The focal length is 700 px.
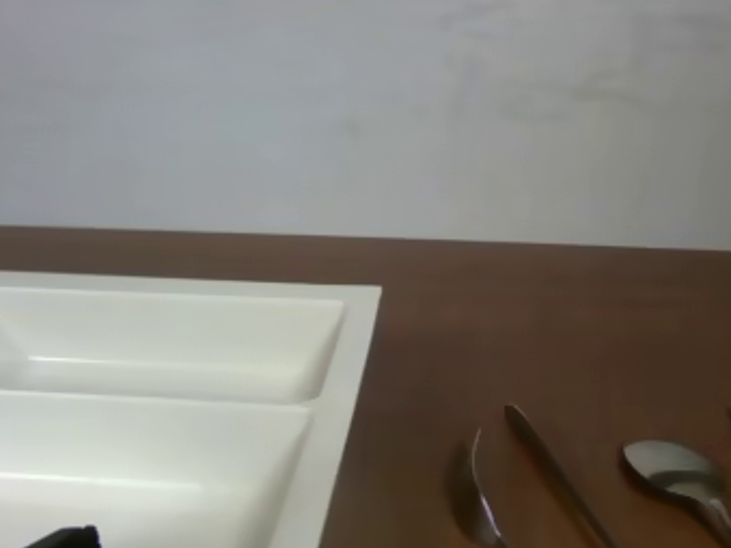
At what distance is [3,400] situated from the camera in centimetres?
35.6

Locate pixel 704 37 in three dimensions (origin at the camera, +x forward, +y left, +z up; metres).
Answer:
(0.531, -0.265, 0.185)

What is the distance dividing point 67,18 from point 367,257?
0.30 metres

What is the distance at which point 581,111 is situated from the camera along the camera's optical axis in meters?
0.57

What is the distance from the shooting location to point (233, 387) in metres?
0.43

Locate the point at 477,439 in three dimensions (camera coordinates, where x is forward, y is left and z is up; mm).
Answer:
(375, -62, -90)

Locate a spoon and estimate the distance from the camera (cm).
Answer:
(686, 495), 33.0 cm

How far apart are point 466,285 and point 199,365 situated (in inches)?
8.45

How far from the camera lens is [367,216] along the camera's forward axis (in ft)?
2.06

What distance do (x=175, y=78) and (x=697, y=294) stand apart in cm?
45.7

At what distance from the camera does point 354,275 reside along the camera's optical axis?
0.57m

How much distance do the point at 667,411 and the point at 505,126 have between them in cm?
28.1

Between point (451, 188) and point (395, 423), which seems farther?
point (451, 188)

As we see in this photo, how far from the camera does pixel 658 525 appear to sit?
1.037 ft

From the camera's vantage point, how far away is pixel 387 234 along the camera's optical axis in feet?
2.08

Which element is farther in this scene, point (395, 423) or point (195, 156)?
point (195, 156)

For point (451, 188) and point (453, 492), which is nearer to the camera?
point (453, 492)

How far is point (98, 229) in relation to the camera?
66.0cm
